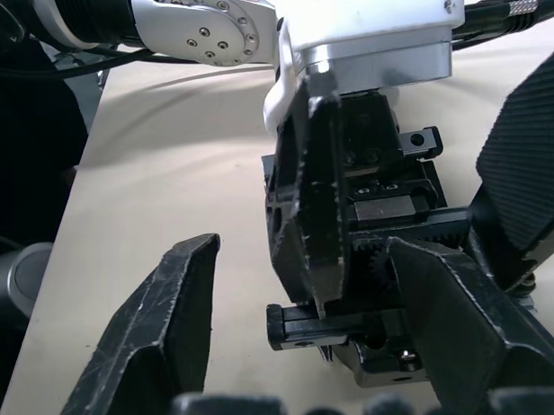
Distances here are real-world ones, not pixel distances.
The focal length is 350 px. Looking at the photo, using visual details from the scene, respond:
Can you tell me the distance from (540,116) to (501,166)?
0.046 feet

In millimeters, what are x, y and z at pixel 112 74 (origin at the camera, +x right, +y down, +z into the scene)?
(-139, -114, 299)

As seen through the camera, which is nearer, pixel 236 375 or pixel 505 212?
pixel 505 212

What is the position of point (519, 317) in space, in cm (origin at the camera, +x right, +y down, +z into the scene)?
(4.3, 2.0, 6.2)

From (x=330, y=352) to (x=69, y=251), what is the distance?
15.0cm

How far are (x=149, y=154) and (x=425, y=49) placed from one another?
19.1 centimetres

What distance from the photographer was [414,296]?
89mm

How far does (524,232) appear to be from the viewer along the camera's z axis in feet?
0.23

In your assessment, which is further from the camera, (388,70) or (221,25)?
(221,25)

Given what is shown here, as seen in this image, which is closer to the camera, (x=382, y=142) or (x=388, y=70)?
(x=388, y=70)

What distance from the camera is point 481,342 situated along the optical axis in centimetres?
6.2

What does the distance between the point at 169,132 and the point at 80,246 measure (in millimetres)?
95

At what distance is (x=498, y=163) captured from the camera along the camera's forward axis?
79mm

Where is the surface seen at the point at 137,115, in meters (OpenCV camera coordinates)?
(-0.103, -0.068, 0.261)

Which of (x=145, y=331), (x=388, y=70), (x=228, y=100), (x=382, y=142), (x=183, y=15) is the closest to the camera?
(x=145, y=331)

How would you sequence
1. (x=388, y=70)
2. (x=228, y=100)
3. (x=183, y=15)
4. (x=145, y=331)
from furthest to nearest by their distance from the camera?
(x=228, y=100)
(x=183, y=15)
(x=388, y=70)
(x=145, y=331)

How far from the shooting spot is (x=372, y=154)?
0.12 m

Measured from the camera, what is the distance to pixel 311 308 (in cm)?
10.9

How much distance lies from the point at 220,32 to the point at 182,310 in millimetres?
177

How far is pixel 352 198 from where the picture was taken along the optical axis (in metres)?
0.12

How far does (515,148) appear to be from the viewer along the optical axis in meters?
0.07

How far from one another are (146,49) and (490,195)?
0.752ft

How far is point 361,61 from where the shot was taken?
0.282 feet
